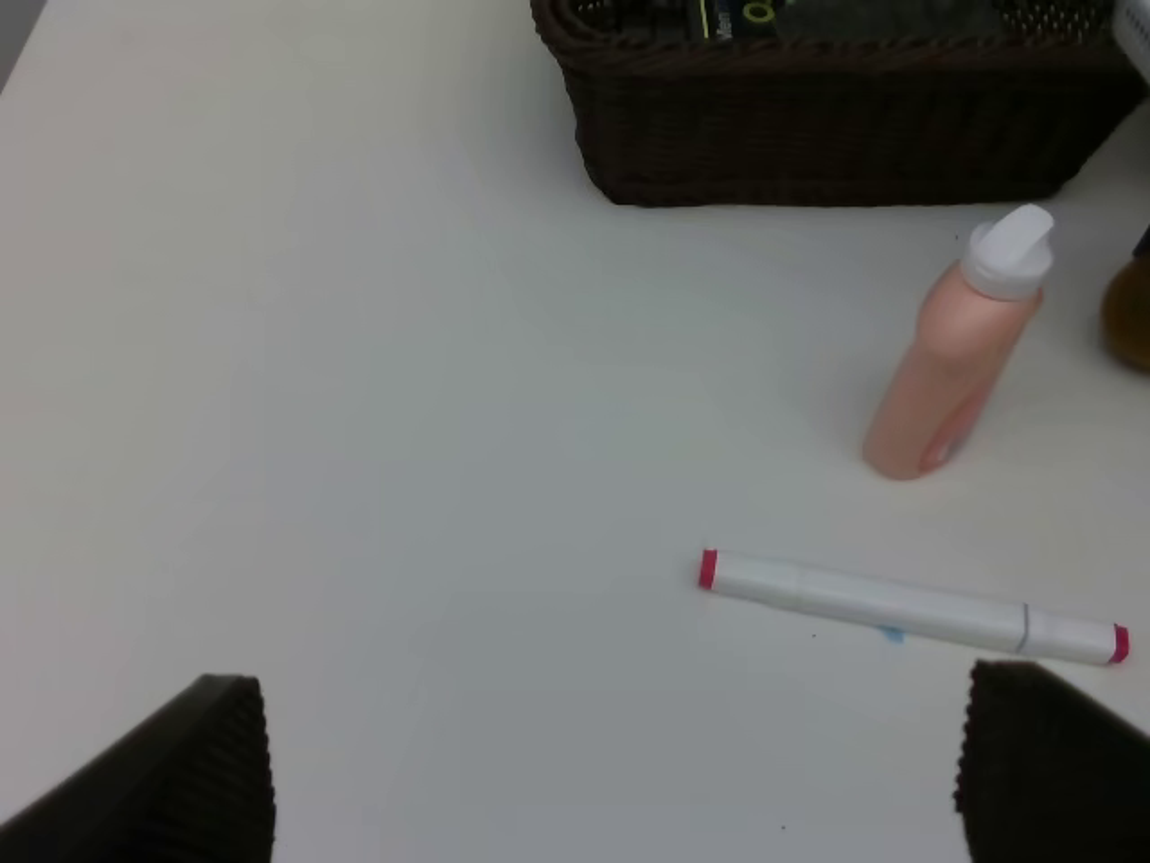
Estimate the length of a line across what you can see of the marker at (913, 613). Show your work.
Physical size ≈ 1.7 cm
Opposite edges: (910, 633), (918, 589)
Size in pixels = sqrt((918 - 910)^2 + (633 - 589)^2) = 45 px
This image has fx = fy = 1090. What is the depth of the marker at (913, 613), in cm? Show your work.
Depth = focal length * physical size / size in pixels = 1090 * 1.7 / 45 = 41.2 cm
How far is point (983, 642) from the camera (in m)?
0.41
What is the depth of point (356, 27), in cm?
60.3
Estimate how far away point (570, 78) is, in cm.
46.7
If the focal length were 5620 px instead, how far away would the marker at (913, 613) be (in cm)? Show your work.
Depth = focal length * physical size / size in pixels = 5620 * 1.7 / 45 = 212.3 cm
